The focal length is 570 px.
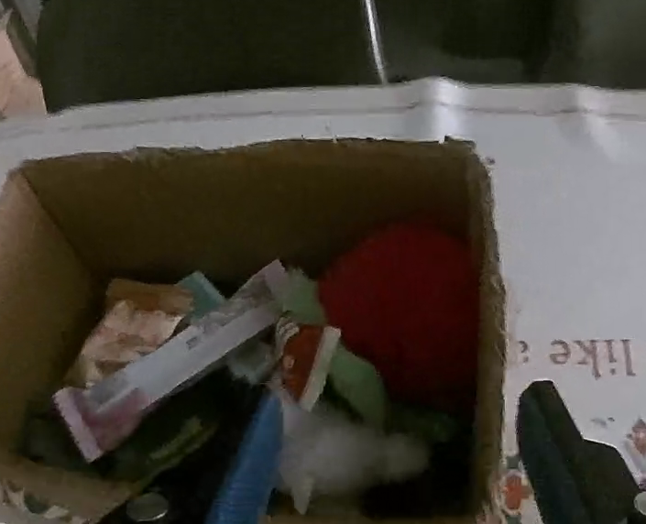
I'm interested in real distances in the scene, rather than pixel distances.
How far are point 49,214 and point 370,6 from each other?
314mm

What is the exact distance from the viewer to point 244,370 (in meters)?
0.277

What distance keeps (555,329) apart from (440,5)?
1.346m

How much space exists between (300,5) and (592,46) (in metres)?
0.266

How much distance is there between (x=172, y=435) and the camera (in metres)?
0.269

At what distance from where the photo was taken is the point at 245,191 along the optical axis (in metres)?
0.249

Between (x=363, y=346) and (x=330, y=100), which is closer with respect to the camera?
(x=363, y=346)

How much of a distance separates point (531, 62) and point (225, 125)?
1296 mm

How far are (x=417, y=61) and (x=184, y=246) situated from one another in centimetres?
145.5

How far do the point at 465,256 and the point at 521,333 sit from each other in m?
0.124

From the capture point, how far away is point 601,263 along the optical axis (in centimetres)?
33.8

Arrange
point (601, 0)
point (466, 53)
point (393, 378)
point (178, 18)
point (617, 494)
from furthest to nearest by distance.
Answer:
point (466, 53) → point (178, 18) → point (601, 0) → point (393, 378) → point (617, 494)

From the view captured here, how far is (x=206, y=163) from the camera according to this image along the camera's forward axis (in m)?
0.239

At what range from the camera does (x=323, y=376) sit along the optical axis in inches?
8.78

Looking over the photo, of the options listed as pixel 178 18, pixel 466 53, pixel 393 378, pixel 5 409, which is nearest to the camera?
pixel 393 378

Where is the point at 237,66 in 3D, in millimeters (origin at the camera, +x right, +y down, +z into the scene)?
(-82, -180, 499)

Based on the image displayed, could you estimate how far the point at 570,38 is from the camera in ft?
1.472

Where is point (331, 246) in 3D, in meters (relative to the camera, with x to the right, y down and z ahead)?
(0.004, -0.007, 0.271)

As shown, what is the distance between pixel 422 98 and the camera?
0.457 m

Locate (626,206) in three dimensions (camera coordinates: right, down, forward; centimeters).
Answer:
(21.5, -3.9, 36.0)

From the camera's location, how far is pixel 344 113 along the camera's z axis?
0.465 m

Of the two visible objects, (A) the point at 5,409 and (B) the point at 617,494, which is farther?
(A) the point at 5,409
